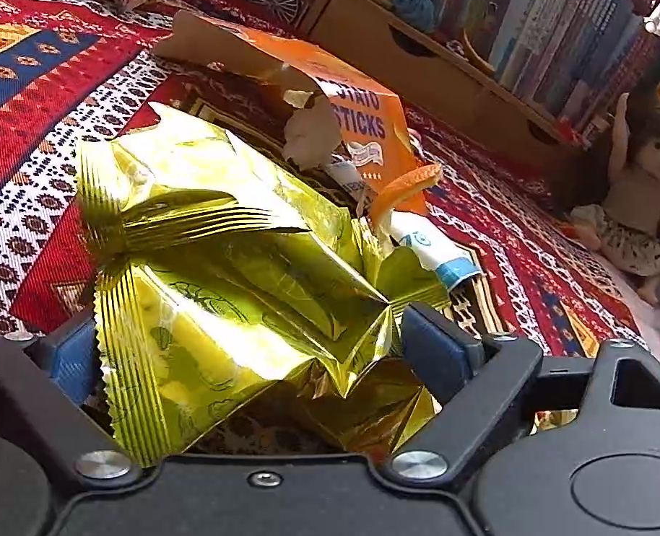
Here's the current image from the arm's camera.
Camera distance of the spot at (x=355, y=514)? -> 5.9 centimeters
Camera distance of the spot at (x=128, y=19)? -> 34.2 centimeters
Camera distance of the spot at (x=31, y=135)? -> 19.2 centimeters
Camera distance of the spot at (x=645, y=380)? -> 8.5 centimeters
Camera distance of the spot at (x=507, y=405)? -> 7.9 centimeters
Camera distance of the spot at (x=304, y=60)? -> 30.4 centimeters
